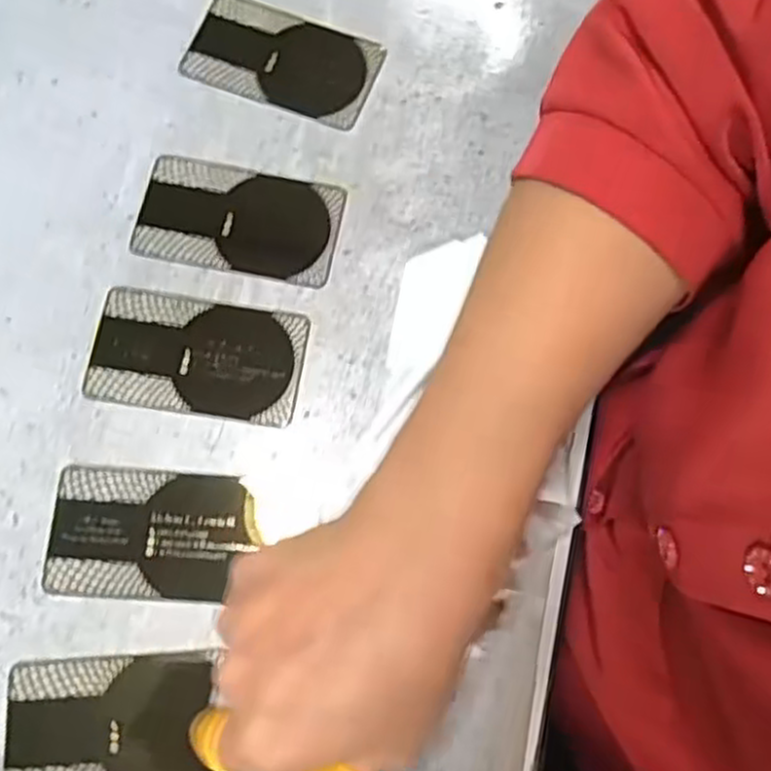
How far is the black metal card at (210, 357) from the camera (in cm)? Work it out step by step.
Opposite edges: (94, 340), (301, 375)
True span ≈ 8.6 cm
Span in pixels = √((301 − 94)² + (375 − 340)²) = 210 px
Focal length ≈ 770 px
Depth = focal length × true span ÷ span in pixels = 770 × 8.6 ÷ 210 = 31.5 cm
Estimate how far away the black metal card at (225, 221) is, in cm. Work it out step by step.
Opposite edges: (142, 201), (336, 240)
True span ≈ 8.6 cm
Span in pixels = √((336 − 142)² + (240 − 201)²) = 198 px
Depth = focal length × true span ÷ span in pixels = 770 × 8.6 ÷ 198 = 33.4 cm
